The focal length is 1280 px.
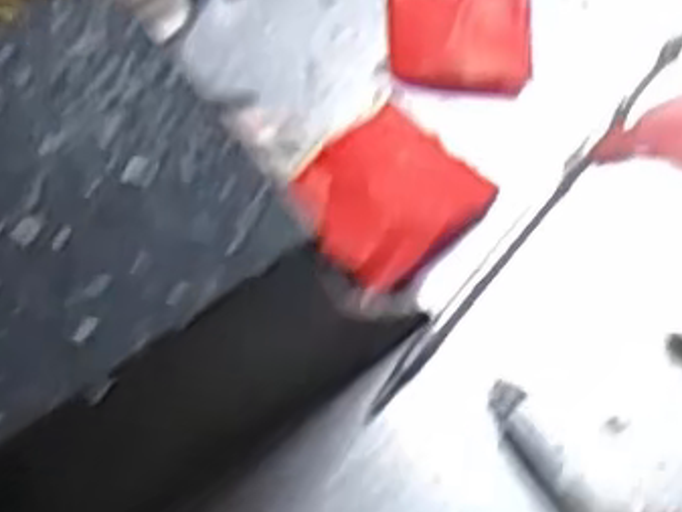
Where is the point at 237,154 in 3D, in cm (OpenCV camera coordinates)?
(-2.1, -2.1, 26.7)

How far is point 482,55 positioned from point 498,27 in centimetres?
1.4

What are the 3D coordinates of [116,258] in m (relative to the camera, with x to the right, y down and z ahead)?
(-0.045, 0.001, 0.255)

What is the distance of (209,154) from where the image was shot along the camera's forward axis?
26.5cm

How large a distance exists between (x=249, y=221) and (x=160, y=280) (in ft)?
0.070

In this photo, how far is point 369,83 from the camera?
1.256 ft

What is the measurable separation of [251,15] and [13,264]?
156 mm

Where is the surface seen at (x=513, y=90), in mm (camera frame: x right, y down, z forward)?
(49, -47, 376)

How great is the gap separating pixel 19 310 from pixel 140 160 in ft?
0.130

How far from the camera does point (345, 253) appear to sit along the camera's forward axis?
337 millimetres

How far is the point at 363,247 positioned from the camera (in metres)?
0.337

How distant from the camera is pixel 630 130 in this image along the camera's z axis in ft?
1.193

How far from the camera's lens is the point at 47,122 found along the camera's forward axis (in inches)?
10.63

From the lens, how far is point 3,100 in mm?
273

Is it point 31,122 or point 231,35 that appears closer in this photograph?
point 31,122

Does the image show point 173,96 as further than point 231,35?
No

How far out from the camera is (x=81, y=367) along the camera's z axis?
24.3cm

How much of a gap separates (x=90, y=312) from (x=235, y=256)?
31 mm

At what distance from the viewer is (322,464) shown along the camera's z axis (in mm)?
320

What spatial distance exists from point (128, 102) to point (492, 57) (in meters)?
0.135
